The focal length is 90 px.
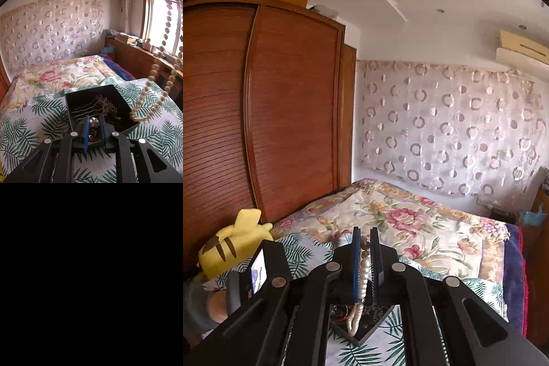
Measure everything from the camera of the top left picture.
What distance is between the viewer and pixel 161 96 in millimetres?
279

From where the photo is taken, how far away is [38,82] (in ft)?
2.599

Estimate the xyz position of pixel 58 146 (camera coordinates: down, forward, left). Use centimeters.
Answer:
(4.7, 6.0, 2.9)

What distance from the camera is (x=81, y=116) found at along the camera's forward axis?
0.681 ft

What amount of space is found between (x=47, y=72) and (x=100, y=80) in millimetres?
652

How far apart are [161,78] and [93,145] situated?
1.414 metres

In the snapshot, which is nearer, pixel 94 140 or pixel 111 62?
pixel 94 140

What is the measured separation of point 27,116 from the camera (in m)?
0.202

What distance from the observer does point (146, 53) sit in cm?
105.2

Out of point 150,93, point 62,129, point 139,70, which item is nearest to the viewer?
point 62,129

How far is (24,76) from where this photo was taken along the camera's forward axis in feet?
2.745

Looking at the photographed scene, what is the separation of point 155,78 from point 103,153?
1.344 metres

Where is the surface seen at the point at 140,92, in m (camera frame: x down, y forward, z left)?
(0.003, 0.290, -0.183)

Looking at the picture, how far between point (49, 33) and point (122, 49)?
151.5 centimetres

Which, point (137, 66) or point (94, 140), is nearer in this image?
point (94, 140)

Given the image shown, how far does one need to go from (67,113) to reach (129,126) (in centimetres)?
16.2

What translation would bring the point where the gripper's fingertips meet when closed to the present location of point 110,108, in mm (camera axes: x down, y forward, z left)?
(2, 89, -43)

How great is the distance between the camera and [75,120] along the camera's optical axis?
19.9 centimetres

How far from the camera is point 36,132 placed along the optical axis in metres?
0.173

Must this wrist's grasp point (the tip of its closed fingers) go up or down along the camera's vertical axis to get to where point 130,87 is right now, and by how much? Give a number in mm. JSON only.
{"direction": "up", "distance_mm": 58}

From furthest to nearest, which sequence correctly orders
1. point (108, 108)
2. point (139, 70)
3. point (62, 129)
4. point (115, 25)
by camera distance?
1. point (115, 25)
2. point (139, 70)
3. point (108, 108)
4. point (62, 129)

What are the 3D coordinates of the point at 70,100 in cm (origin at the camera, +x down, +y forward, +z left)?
(2.2, 20.5, 5.0)

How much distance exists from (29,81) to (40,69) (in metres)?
0.282

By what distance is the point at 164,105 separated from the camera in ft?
0.799

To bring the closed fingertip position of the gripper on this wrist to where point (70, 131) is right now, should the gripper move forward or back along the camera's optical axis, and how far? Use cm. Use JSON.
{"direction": "forward", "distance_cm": 5.7}

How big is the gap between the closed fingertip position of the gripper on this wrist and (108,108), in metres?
0.095

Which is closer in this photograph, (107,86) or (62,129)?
(62,129)
